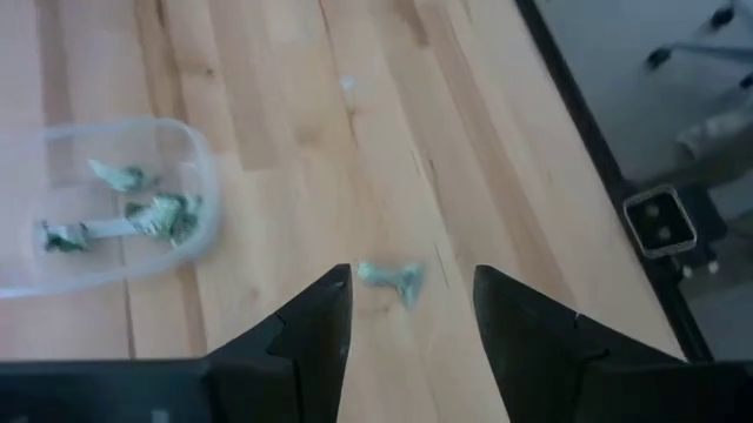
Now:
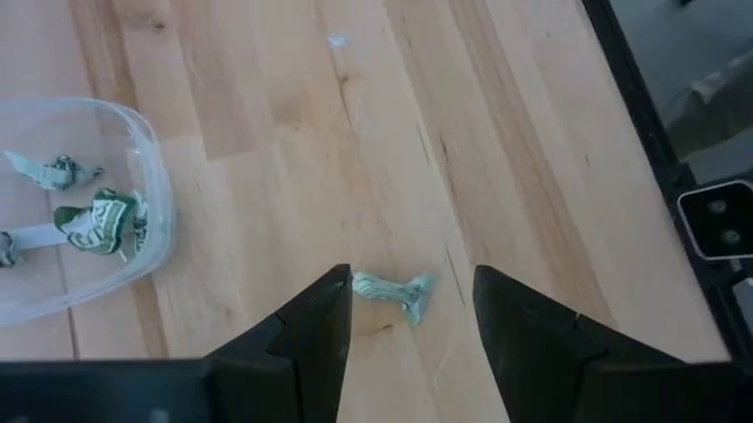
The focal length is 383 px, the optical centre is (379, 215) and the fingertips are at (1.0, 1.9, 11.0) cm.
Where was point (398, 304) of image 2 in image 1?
[395, 289]
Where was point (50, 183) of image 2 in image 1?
[121, 186]
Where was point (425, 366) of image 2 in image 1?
[418, 343]
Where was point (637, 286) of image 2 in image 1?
[595, 277]
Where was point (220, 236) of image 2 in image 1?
[251, 232]
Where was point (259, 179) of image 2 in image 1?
[283, 187]
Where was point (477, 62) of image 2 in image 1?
[457, 100]
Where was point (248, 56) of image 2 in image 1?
[277, 95]
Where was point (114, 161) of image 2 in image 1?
[170, 171]
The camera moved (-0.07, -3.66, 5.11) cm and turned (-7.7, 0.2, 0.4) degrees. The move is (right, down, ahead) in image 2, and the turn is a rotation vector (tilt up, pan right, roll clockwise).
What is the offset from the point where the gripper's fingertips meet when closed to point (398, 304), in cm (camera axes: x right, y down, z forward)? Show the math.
Match in image 1: (395, 289)
Lens distortion: small
With the camera's turn undone = (395, 289) rotated by (7.7, -0.2, -0.4) degrees = (394, 237)
Disparity in y = 237 - 304 = -67 px
Pixels from centre = 237 - 215 = 22 px
Depth = (focal length · move down - pixels from centre · move ahead) / disparity = (383 · (-3.66) - 22 · 5.11) / (-67) = (-1401.78 - 112.42) / (-67) = -1514.2 / (-67) = 22.6 cm
Right of the camera = (x - centre x) · depth / focal length = (398 - 379) · 22.6 / 383 = 1.1 cm
Down from the camera = (y - centre y) · depth / focal length = (304 - 215) · 22.6 / 383 = 5.3 cm
From the fingertips = (right, down, depth) - fingertips = (1.1, 5.3, 22.6) - (1.0, 1.9, 11.0) = (0.1, 3.4, 11.6) cm
Between the fingers? no
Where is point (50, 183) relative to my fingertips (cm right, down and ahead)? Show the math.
Match in image 1: (121, 186)
Lens distortion: small
With the camera's turn undone = (121, 186) rotated by (7.7, -0.2, -0.4) degrees = (114, 135)
Disparity in x = 114 - 50 = 64 px
Pixels from centre = 114 - 379 = -265 px
Depth = (focal length · move right - pixels from centre · move ahead) / disparity = (383 · (-0.07) - (-265) · 5.11) / 64 = (-26.81 - (-1354.15)) / 64 = 1327.34 / 64 = 20.7 cm
Right of the camera ≈ -18.1 cm
Down from the camera ≈ -1.7 cm
From the fingertips = (right, down, depth) - fingertips = (-18.1, -1.7, 20.7) - (1.0, 1.9, 11.0) = (-19.1, -3.6, 9.7) cm
Between the fingers? no
